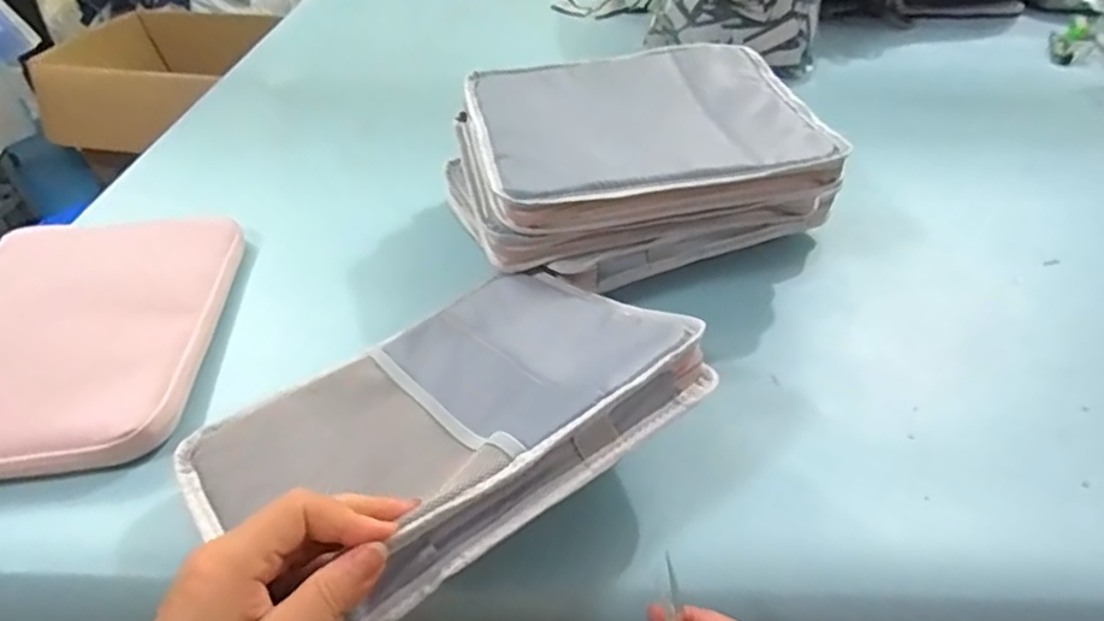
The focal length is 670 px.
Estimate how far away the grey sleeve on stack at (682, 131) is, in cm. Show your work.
Edges: (498, 179), (843, 138)
Physical size ≈ 29.9 cm
Size in the image = sqrt((843 - 498)^2 + (179 - 138)^2) = 347 px
Distance from the camera = focal length * physical size / size in the image = 670 * 29.9 / 347 = 57.7 cm
